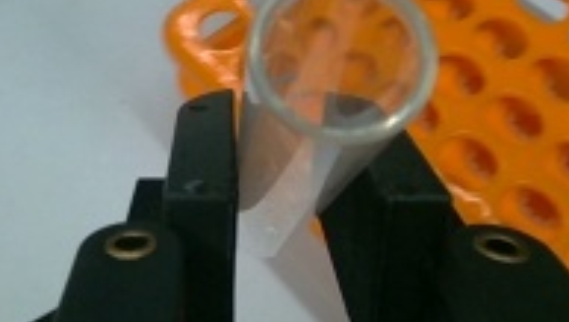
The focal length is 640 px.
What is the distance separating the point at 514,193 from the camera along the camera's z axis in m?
0.200

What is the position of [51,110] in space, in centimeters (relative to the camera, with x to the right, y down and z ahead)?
(-9.9, -2.1, 26.2)

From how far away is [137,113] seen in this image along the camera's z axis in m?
0.262

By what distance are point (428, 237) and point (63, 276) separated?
185 millimetres

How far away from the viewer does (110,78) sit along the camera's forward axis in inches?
10.64

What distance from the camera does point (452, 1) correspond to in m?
0.235

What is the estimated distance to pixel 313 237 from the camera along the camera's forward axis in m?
0.240

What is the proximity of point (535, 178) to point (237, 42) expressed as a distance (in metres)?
0.104

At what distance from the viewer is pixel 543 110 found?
20.9 cm

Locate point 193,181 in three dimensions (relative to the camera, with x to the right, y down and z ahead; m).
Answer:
(-0.011, 0.002, 0.077)

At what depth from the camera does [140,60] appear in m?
0.274

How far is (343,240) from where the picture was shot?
93 millimetres

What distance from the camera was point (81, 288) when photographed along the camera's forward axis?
0.208 ft

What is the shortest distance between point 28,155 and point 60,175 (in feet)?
0.058

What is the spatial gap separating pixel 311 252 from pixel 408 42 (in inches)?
7.03

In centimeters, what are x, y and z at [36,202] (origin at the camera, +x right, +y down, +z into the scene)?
(-9.7, 1.6, 24.5)

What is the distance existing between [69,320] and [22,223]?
19.9 centimetres
